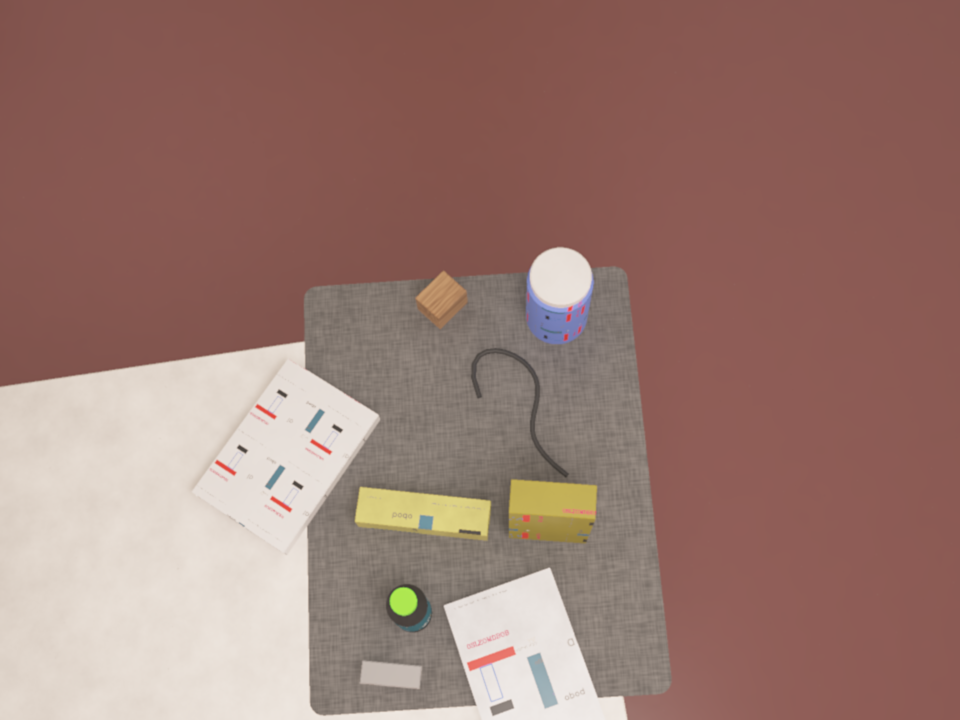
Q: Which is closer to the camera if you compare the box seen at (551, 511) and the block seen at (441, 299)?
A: The box.
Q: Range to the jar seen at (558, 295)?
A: ~1.39m.
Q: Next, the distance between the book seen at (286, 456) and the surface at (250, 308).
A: ~1.09m.
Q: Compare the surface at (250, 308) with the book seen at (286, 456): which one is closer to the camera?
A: The book seen at (286, 456).
